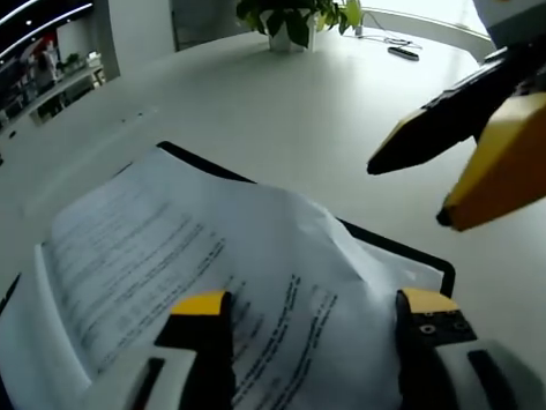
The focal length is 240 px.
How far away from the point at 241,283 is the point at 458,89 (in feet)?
0.537

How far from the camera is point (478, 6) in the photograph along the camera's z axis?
6.8 centimetres

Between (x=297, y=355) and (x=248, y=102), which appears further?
(x=248, y=102)

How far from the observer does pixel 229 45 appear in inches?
30.03

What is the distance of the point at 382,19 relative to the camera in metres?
1.447

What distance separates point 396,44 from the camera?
725 millimetres

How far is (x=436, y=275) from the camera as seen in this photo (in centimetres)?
12.0

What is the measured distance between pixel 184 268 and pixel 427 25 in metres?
2.242

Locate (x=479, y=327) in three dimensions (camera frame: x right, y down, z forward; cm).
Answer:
(11.9, 8.1, 9.4)

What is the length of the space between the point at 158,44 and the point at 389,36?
2.421 metres

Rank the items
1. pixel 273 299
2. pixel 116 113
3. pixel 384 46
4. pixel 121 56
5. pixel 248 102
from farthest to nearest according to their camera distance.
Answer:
pixel 121 56
pixel 384 46
pixel 116 113
pixel 248 102
pixel 273 299

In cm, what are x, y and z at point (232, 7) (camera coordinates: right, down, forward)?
(-57.4, -219.4, 207.6)

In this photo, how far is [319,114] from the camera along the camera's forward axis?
0.928 feet

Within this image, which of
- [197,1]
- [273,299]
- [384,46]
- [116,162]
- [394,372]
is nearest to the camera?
[394,372]

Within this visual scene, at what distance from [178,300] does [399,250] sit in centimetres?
14.2

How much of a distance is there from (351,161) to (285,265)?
0.409 ft

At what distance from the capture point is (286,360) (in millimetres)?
100

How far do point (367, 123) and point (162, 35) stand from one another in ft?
9.430

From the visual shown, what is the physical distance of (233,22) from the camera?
2.221 meters

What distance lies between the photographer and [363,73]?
1.336 ft

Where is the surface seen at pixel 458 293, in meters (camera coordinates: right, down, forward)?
(0.113, 0.061, 0.113)

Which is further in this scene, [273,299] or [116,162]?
[116,162]

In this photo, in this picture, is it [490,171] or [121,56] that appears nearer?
[490,171]
